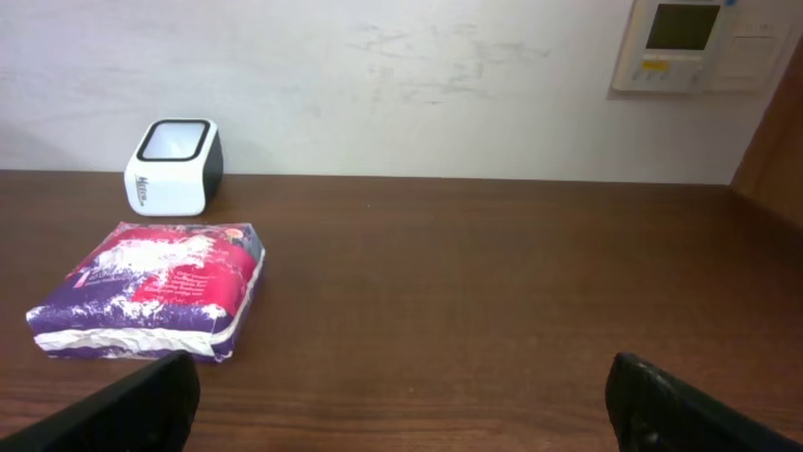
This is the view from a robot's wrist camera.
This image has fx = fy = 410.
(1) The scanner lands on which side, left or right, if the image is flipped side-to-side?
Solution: right
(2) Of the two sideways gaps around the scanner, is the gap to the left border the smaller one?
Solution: yes
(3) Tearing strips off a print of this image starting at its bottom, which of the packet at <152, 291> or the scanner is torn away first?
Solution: the packet
